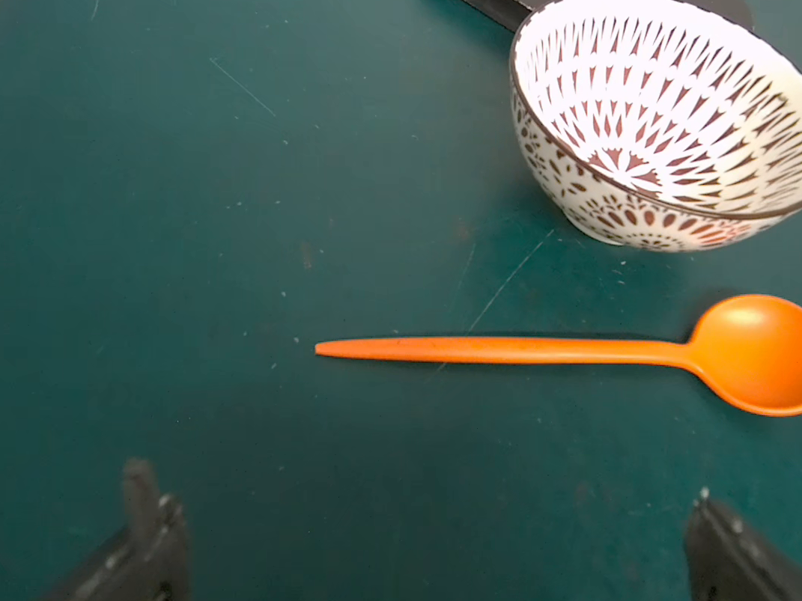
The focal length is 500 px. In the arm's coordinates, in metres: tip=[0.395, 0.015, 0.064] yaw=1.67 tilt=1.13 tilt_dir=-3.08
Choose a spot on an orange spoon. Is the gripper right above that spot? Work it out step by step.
Orange spoon: pixel (585, 352)
Spot straight below the gripper: (421, 567)
Gap right in the image ~ 0.055 m
Gap up in the image ~ 0.060 m
Image right, in the arm's axes = (cos(yaw), sin(yaw)) = (cos(1.67), sin(1.67)) = (-0.099, 0.995)
Image up, in the arm's axes = (-sin(yaw), cos(yaw)) = (-0.995, -0.099)
Move = gap right * image right + gap up * image up = 0.055 * (-0.099, 0.995) + 0.060 * (-0.995, -0.099) = (-0.065, 0.049) m
New position = tip + move = (0.395, 0.015) + (-0.065, 0.049) = (0.330, 0.064) m
Length of the move = sqrt((-0.065)**2 + 0.049**2) = 0.081 m
Lined up (within 0.02 m)? 0.081 >= 0.02, so no
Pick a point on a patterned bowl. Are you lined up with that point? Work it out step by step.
Patterned bowl: pixel (663, 118)
Spot straight below the gripper: (421, 567)
Gap right in the image ~ 0.099 m
Gap up in the image ~ 0.153 m
Image right, in the arm's axes = (cos(yaw), sin(yaw)) = (cos(1.67), sin(1.67)) = (-0.099, 0.995)
Image up, in the arm's axes = (-sin(yaw), cos(yaw)) = (-0.995, -0.099)
Move = gap right * image right + gap up * image up = 0.099 * (-0.099, 0.995) + 0.153 * (-0.995, -0.099) = (-0.162, 0.083) m
New position = tip + move = (0.395, 0.015) + (-0.162, 0.083) = (0.233, 0.098) m
Length of the move = sqrt((-0.162)**2 + 0.083**2) = 0.182 m
Lined up (within 0.02 m)? 0.182 >= 0.02, so no
